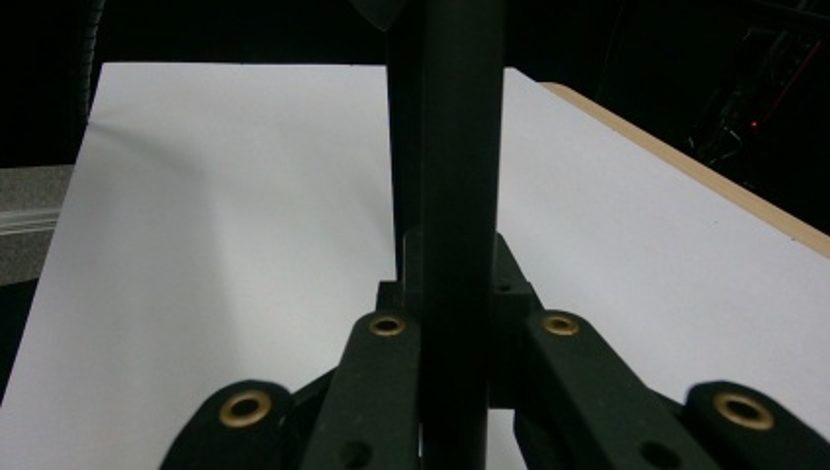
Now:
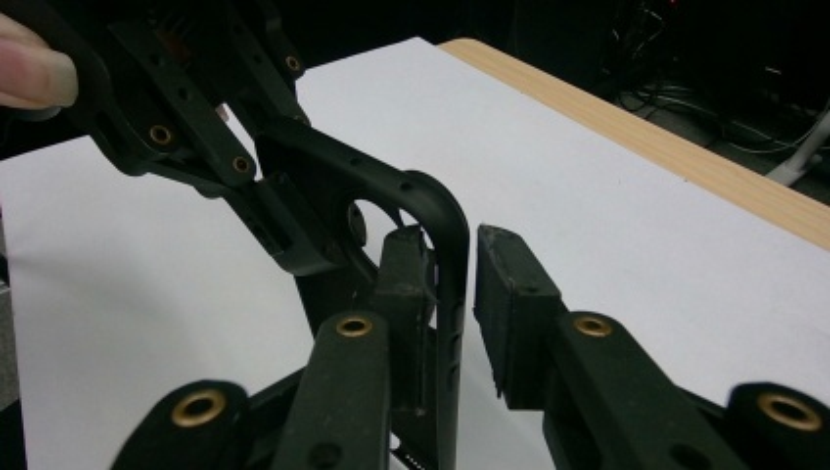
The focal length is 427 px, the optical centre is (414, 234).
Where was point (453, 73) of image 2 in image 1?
[544, 100]
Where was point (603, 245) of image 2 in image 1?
[697, 272]
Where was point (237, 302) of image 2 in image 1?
[292, 220]
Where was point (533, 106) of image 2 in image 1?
[624, 142]
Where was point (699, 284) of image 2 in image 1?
[816, 337]
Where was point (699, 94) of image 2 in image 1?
hidden
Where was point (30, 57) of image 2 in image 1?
out of view
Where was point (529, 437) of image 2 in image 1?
hidden
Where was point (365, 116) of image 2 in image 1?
hidden
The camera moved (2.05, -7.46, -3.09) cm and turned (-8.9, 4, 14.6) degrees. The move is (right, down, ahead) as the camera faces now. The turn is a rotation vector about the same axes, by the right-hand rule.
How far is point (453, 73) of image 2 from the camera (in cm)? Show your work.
Match in image 1: (544, 100)
Lens distortion: small
Without the rotation = (544, 100) rotated by (8.9, -4, -14.6) degrees = (472, -1)
Shift in y = -1 - 73 = -74 px
Pixels from centre = -1 - 234 = -235 px
Depth = (focal length · move down - pixels from centre · move ahead) / shift = (427 · (-7.46) - (-235) · (-3.09)) / (-74) = (-3185.42 - 726.15) / (-74) = -3911.57 / (-74) = 52.9 cm
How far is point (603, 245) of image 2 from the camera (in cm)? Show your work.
Match in image 1: (697, 272)
Lens distortion: small
Without the rotation = (697, 272) rotated by (8.9, -4, -14.6) degrees = (651, 139)
Shift in y = 139 - 245 = -106 px
Pixels from centre = 139 - 234 = -95 px
Depth = (focal length · move down - pixels from centre · move ahead) / shift = (427 · (-7.46) - (-95) · (-3.09)) / (-106) = (-3185.42 - 293.55) / (-106) = -3478.97 / (-106) = 32.8 cm
